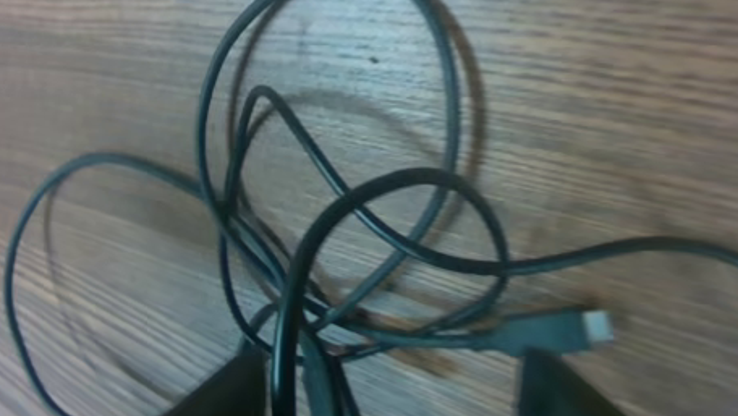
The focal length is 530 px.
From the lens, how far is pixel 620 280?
139mm

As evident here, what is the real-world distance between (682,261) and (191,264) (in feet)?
0.61

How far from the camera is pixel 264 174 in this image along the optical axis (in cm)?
20.0

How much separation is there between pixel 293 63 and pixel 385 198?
5.8cm

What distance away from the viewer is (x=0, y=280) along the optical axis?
1.087 ft

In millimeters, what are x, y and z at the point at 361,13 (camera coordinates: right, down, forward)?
(-2, -62, 165)

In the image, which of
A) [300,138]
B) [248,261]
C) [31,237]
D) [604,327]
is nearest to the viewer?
[604,327]

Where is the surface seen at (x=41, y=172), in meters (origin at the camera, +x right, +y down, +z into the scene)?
(-0.171, -0.019, 0.284)

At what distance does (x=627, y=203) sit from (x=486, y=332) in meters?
0.06

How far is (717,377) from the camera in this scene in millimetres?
131

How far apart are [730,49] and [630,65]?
22mm

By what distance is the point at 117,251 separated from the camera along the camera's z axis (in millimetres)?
260

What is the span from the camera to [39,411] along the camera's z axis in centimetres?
33.7

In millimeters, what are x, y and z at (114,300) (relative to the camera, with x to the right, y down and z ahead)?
(-126, 45, 270)

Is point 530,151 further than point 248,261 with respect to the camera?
No

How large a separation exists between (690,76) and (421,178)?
74 mm

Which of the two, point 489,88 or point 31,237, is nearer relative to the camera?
point 489,88

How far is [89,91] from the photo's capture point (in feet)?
0.81

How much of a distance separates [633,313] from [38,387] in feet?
1.10

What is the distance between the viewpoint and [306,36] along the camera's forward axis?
0.584 feet

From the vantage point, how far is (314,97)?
0.18 meters

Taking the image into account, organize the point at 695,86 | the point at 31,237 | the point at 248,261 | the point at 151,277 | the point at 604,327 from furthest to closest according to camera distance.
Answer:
1. the point at 31,237
2. the point at 151,277
3. the point at 248,261
4. the point at 604,327
5. the point at 695,86

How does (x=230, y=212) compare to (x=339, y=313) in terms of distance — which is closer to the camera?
(x=339, y=313)
